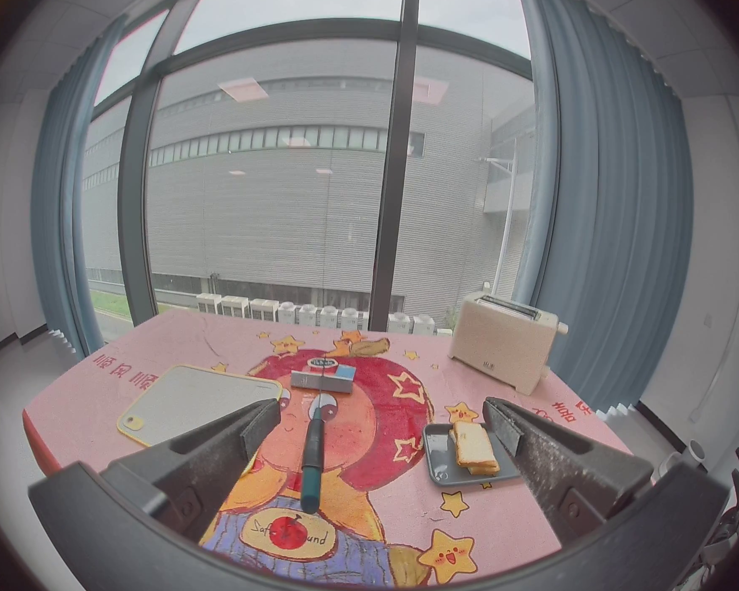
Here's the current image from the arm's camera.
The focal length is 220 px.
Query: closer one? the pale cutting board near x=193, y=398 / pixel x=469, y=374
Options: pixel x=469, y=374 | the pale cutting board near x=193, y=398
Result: the pale cutting board near x=193, y=398
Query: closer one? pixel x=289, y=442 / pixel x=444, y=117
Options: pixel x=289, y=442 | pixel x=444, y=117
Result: pixel x=289, y=442
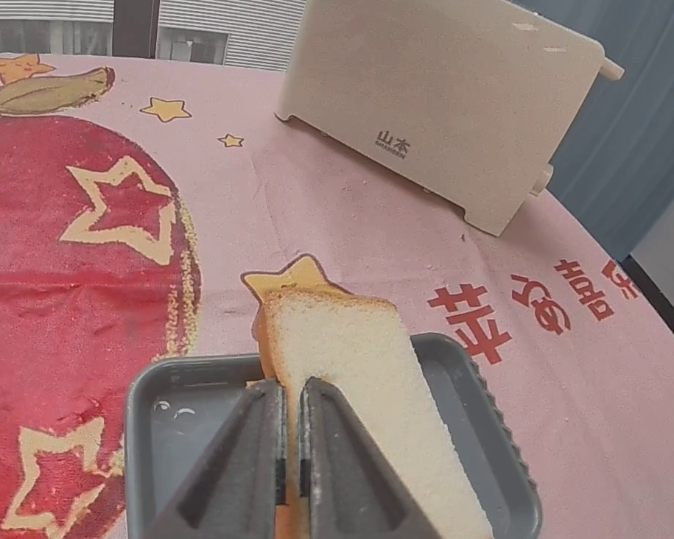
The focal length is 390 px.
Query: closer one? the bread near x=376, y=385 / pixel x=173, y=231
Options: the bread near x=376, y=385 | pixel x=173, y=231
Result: the bread near x=376, y=385
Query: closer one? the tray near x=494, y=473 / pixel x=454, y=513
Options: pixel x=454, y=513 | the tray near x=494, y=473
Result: pixel x=454, y=513
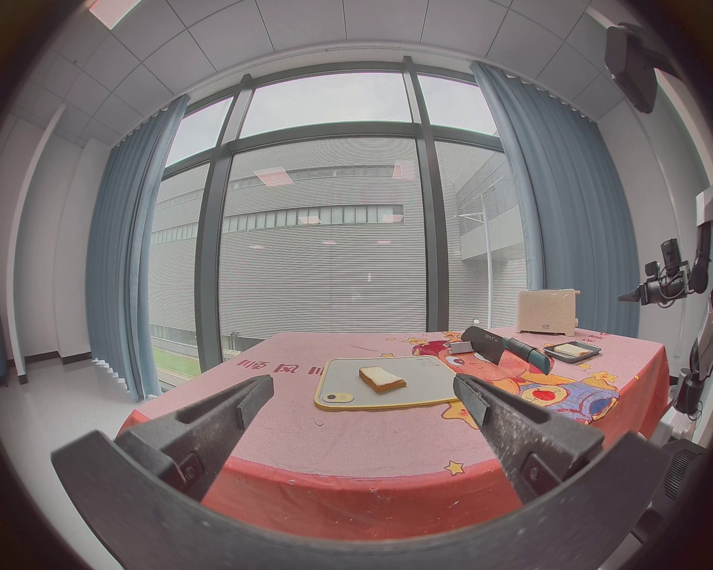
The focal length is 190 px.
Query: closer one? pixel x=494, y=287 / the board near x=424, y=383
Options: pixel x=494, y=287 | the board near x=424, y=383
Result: the board near x=424, y=383
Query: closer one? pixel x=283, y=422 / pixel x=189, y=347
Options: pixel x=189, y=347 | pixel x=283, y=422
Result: pixel x=283, y=422
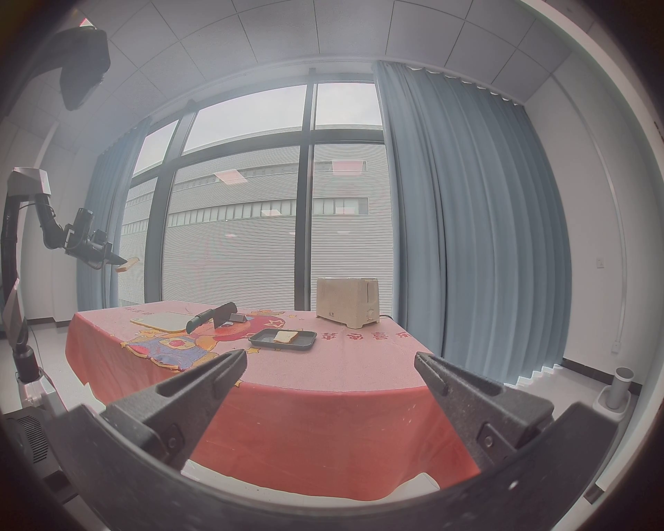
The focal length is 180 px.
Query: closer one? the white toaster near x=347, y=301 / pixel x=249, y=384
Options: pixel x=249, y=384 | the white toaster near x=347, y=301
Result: pixel x=249, y=384
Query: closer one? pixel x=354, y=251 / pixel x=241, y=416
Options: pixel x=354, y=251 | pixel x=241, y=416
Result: pixel x=241, y=416
